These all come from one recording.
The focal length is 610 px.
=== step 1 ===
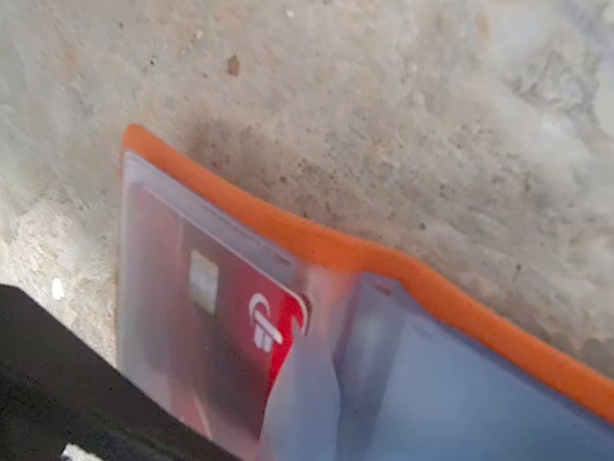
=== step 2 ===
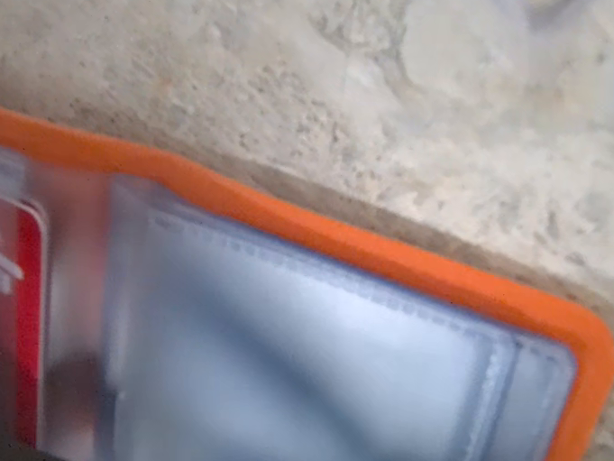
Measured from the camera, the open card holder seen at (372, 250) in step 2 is 8.7 centimetres away.
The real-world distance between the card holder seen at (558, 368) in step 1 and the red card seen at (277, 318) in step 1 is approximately 6.1 centimetres.
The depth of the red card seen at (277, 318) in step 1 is 13.0 centimetres.
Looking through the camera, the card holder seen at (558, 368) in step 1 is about 9.0 centimetres away.
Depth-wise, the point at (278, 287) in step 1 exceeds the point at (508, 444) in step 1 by 3.1 centimetres.
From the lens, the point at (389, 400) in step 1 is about 11.3 centimetres away.
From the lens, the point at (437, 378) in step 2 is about 8.6 centimetres away.
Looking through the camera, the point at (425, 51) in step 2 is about 7.9 centimetres away.
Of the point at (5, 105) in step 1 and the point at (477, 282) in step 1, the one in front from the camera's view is the point at (477, 282) in step 1.
